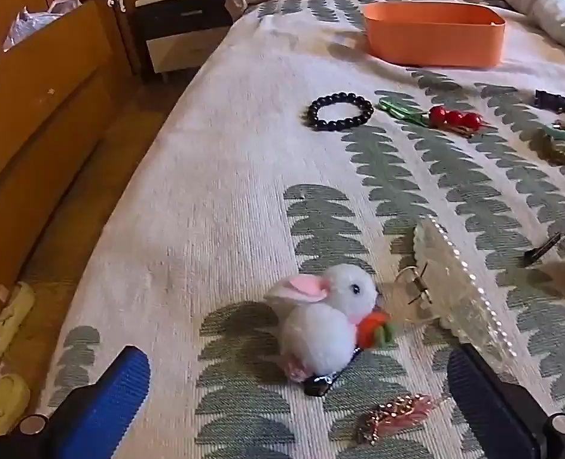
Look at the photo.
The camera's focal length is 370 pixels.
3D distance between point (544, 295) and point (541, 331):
3 cm
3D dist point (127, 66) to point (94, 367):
158 cm
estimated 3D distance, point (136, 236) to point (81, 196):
91 cm
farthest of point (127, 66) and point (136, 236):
point (127, 66)
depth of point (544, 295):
19 cm
